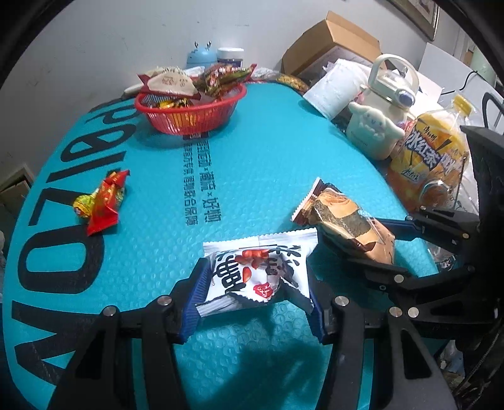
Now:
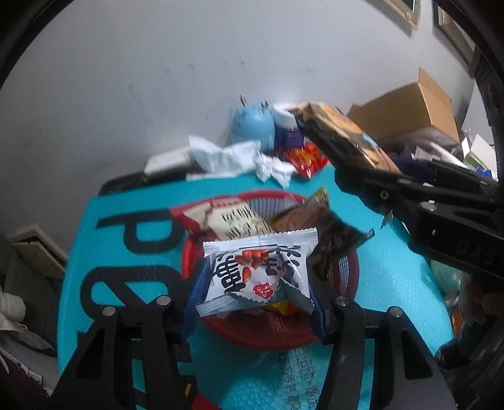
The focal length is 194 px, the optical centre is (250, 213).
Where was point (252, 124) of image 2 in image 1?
[200, 57]
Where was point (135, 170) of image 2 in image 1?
[113, 98]
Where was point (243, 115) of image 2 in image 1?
[194, 51]
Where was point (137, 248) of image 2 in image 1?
[110, 121]
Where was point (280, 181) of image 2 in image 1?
hidden
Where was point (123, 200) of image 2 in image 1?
[106, 108]
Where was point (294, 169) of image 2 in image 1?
hidden
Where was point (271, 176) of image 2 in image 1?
hidden
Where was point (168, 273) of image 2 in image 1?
[127, 126]
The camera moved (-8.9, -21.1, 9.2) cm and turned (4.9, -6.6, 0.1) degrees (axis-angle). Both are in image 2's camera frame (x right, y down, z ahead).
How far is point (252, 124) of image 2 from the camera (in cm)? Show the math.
In image 1: (200, 57)
Lens distortion: too large to triangulate
Depth by eye ≈ 31.0 cm
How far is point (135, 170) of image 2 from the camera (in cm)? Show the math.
In image 1: (113, 98)
Lens distortion: too large to triangulate
Depth by eye ≈ 38.2 cm
